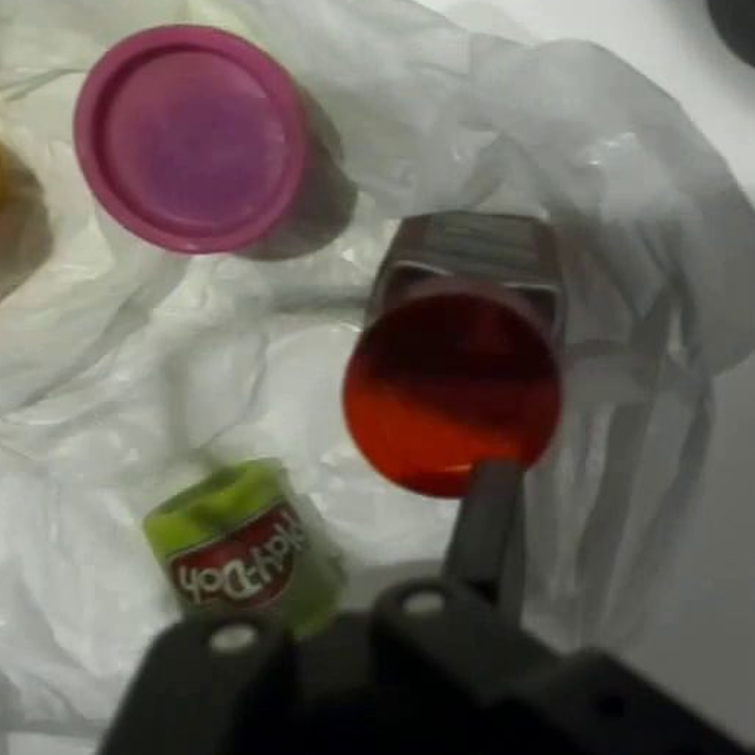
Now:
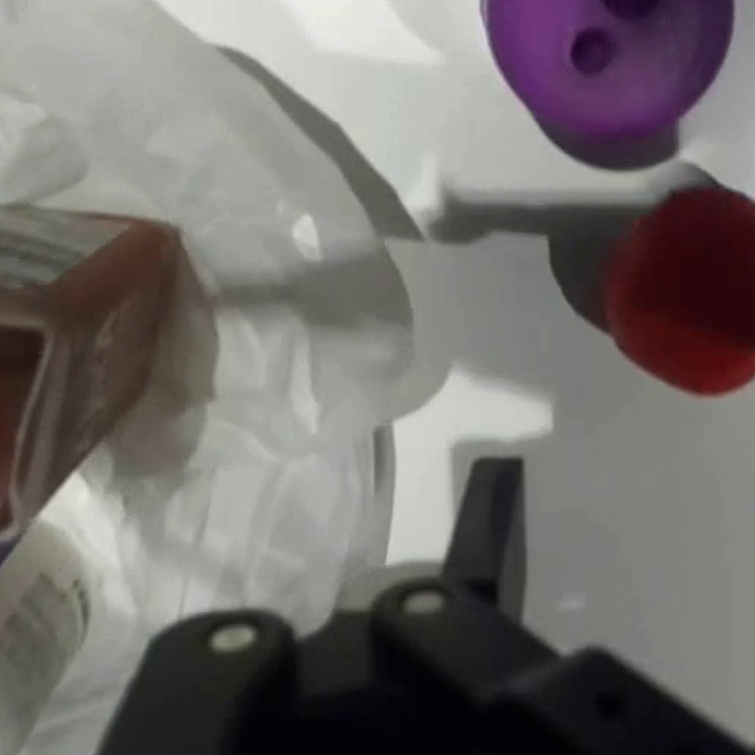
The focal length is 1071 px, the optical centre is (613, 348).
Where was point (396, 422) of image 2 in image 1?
[725, 373]
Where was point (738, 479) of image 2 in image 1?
out of view
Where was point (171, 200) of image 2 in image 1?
[586, 198]
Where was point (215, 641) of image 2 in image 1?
on the gripper
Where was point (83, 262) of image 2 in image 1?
[539, 248]
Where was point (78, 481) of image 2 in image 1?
hidden
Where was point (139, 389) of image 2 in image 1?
hidden
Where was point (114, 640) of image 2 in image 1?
hidden
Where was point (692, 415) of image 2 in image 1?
out of view
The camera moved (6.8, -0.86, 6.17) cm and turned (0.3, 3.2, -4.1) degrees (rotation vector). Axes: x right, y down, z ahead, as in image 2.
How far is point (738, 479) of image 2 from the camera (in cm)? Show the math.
In image 1: out of view, so can't triangulate
Estimated depth ≈ 28.9 cm
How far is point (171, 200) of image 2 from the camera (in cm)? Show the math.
In image 1: (586, 198)
Lens distortion: small
With the camera's turn undone = (586, 198) rotated by (-0.3, -3.2, 4.1) degrees = (537, 200)
Disparity in x = 537 − 171 = 366 px
Pixels from centre = 537 − 613 = -76 px
Depth = (focal length × move right − pixels from centre × move ahead) ÷ disparity = (1071 × 6.8 − (-76) × 6.17) ÷ 366 = (7282.8 − (-468.92)) ÷ 366 = 7751.72 ÷ 366 = 21.2 cm
